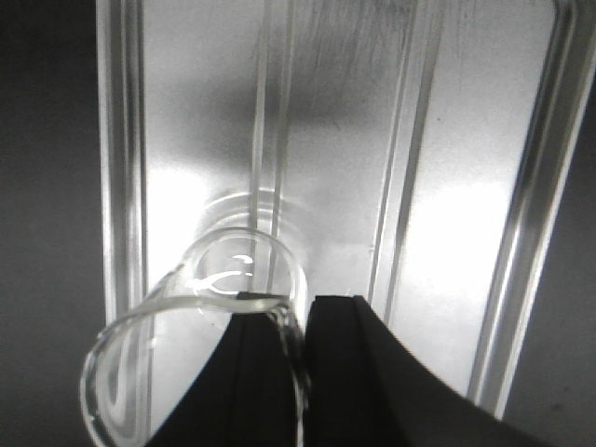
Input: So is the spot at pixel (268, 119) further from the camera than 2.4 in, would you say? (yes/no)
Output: Yes
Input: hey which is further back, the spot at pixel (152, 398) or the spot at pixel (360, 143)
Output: spot at pixel (152, 398)
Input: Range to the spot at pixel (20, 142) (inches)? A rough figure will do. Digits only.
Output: 6
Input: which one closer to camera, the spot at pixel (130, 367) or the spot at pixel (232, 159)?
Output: spot at pixel (232, 159)
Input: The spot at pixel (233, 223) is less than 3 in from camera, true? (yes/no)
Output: No
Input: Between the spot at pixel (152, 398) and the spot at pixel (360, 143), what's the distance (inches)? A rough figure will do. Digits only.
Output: 5
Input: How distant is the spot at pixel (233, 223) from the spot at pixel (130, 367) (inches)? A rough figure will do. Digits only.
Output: 3
